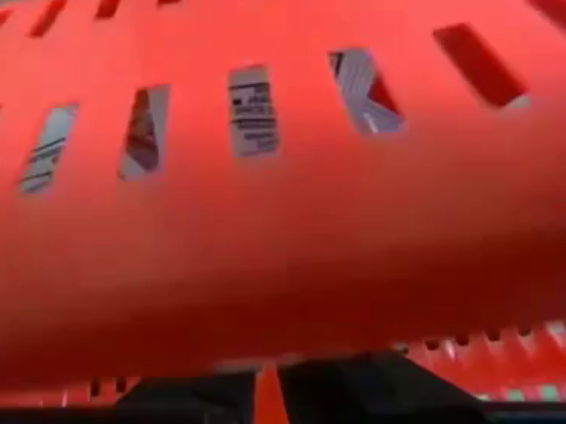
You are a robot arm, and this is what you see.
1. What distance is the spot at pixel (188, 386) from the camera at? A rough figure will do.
61 millimeters.
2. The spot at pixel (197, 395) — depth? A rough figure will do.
59 millimeters.
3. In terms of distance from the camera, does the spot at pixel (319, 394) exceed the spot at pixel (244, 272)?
Yes.
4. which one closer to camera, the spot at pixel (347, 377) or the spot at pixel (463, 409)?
The spot at pixel (463, 409).
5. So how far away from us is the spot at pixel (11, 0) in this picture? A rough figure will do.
64 millimeters.
